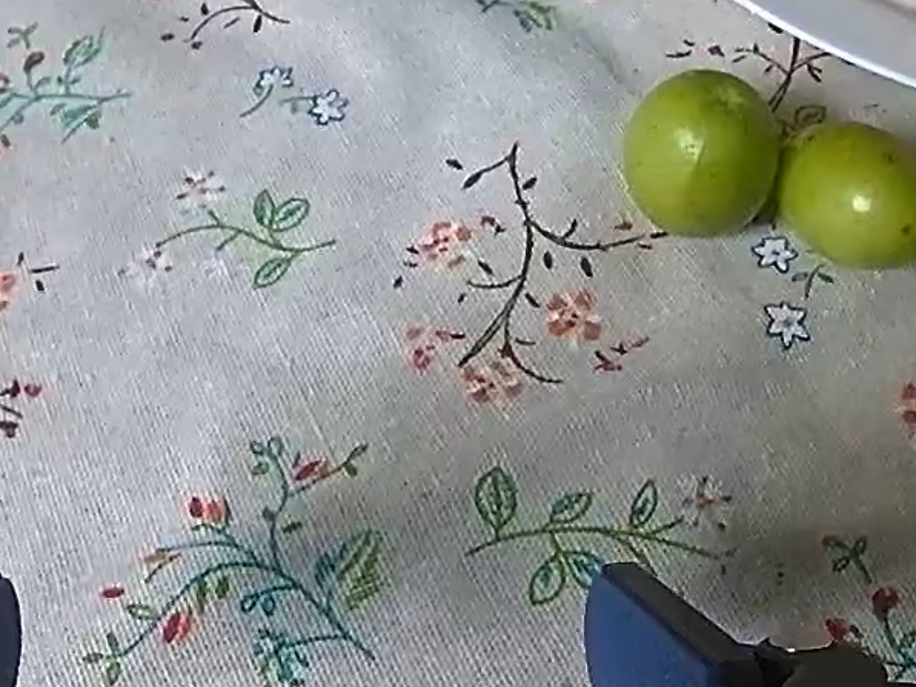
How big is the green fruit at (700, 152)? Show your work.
Real span ~ 3.0 cm
Edge pixels: (700, 69), (700, 234)
Span in pixels = 234 - 69 = 165 px
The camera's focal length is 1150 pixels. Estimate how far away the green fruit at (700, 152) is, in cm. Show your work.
Distance from the camera = focal length * real span / span in pixels = 1150 * 3.0 / 165 = 20.9 cm
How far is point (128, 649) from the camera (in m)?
0.184
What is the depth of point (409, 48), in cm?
24.7
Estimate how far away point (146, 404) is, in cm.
21.1
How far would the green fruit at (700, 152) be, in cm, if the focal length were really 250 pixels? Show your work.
Distance from the camera = focal length * real span / span in pixels = 250 * 3.0 / 165 = 4.5 cm
